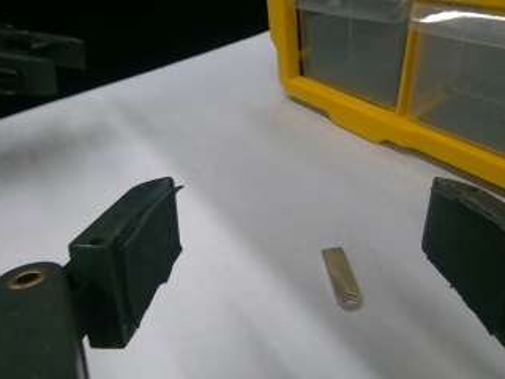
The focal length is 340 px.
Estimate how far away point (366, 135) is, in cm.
28.2
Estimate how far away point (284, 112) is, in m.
0.333
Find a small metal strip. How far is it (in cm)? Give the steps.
Location: (343, 280)
Edge pixels: (333, 248), (353, 308)
Size in the image = √((353 − 333)² + (308 − 248)²) = 63 px
Physical size ≈ 3.6 cm
Depth = focal length × physical size ÷ size in the image = 340 × 3.6 ÷ 63 = 19.4 cm
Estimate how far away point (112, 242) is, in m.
0.067
